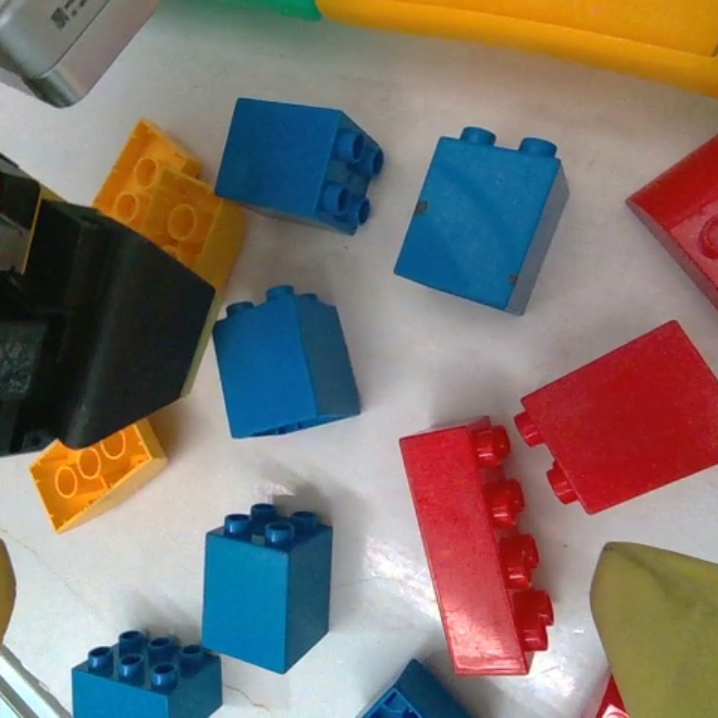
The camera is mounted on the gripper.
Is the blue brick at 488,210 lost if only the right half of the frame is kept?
no
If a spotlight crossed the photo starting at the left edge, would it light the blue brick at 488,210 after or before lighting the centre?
after
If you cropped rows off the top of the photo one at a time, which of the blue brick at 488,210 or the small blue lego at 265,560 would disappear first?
the blue brick
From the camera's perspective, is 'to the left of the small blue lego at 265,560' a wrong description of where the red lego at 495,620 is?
yes
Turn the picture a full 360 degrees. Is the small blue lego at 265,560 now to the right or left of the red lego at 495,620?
left
